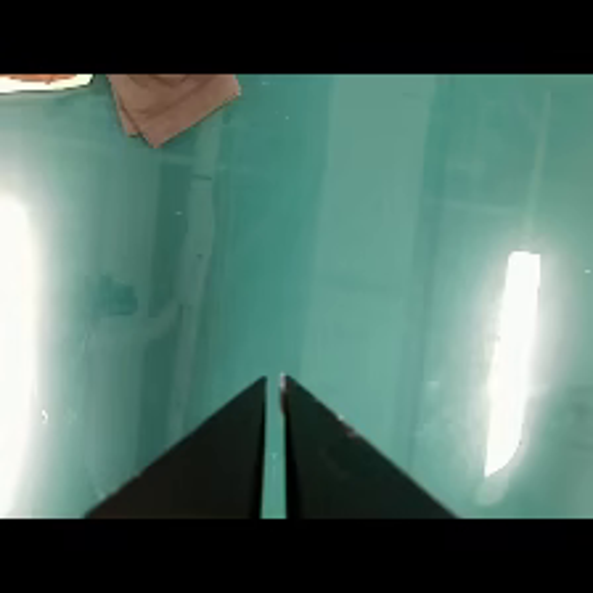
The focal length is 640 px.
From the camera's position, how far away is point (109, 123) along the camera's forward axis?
1.595 feet

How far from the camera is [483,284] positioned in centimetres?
57.6

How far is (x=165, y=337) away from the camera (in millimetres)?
497

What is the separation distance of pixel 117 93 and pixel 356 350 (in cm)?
27.9

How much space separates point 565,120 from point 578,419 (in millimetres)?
285

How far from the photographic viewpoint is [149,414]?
0.494 m

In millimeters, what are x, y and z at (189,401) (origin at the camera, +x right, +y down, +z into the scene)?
(-69, 75, 503)

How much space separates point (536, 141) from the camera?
588 mm

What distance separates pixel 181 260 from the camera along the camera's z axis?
1.642 ft

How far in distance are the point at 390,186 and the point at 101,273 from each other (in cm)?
25.2

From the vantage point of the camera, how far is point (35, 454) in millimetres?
469

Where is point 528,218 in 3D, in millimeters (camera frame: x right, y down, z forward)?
(233, -82, 588)

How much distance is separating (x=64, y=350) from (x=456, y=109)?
0.389m

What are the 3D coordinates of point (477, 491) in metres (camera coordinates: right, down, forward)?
(0.184, 0.168, 0.580)

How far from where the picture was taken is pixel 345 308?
21.25 inches

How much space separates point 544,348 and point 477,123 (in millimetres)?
218

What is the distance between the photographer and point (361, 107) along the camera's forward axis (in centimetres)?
53.7

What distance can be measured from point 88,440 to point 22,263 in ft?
0.463
